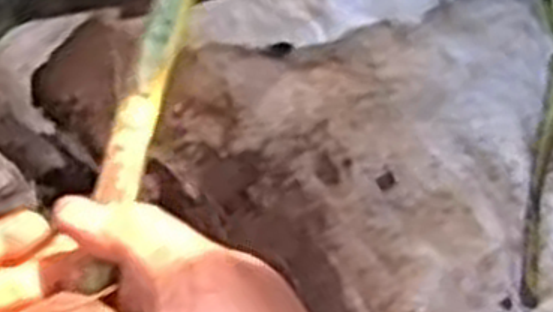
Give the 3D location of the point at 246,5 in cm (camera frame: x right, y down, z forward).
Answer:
(-2.5, -12.4, 96.1)

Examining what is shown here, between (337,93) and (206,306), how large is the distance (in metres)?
0.590

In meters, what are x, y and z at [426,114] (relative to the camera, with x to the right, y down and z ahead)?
(0.121, -0.033, 0.938)

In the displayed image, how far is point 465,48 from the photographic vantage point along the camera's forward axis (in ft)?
3.163

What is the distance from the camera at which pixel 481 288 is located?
0.846m

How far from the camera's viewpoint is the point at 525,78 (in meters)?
0.958

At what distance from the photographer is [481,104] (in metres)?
0.952

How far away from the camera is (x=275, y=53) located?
37.94 inches

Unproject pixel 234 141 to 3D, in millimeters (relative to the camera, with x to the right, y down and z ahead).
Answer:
(-32, -11, 899)

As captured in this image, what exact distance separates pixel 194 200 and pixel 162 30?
1.469 ft

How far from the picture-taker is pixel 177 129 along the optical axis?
919 mm

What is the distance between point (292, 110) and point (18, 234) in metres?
0.509

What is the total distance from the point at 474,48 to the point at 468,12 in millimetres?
47

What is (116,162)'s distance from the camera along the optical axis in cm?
41.9

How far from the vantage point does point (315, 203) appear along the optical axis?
34.95 inches

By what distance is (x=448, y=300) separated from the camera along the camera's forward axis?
820 mm

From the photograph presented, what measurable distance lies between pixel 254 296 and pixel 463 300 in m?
0.505

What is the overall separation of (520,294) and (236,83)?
284 millimetres
